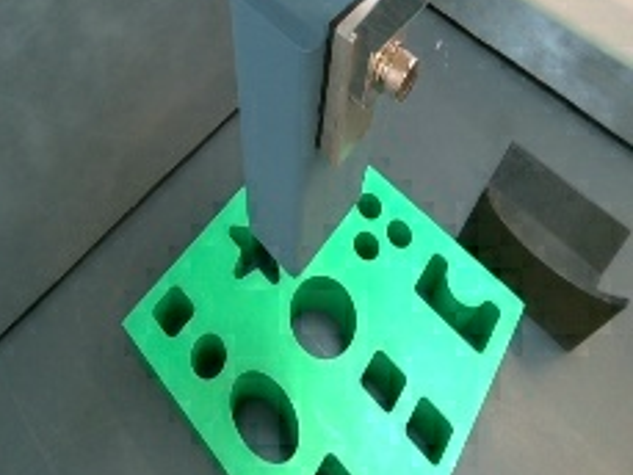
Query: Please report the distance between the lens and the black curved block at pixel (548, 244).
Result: 425 millimeters
